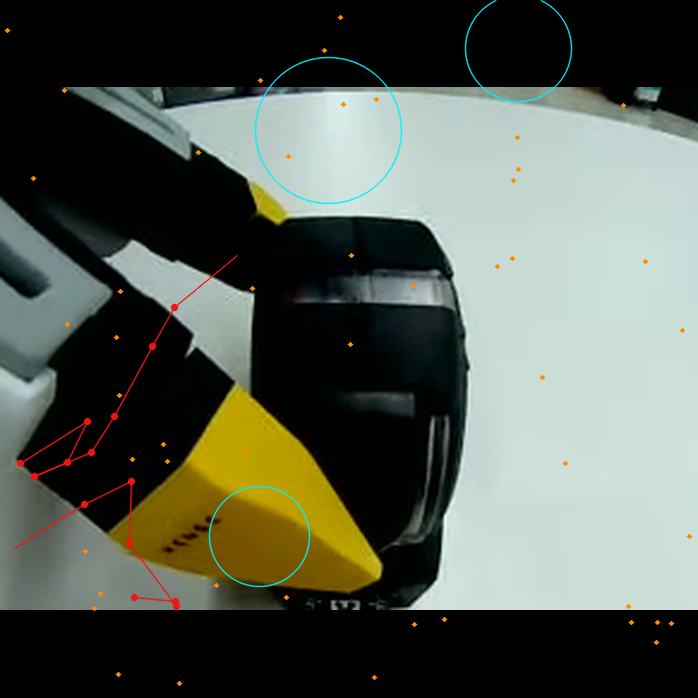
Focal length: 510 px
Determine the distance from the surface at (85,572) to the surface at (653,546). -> 18.9 cm
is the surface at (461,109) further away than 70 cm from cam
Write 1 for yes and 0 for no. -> 0
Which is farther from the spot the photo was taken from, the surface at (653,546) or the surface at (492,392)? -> the surface at (492,392)
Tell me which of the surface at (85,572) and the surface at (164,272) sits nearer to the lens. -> the surface at (85,572)
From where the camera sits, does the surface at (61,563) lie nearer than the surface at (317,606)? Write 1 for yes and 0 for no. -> 0
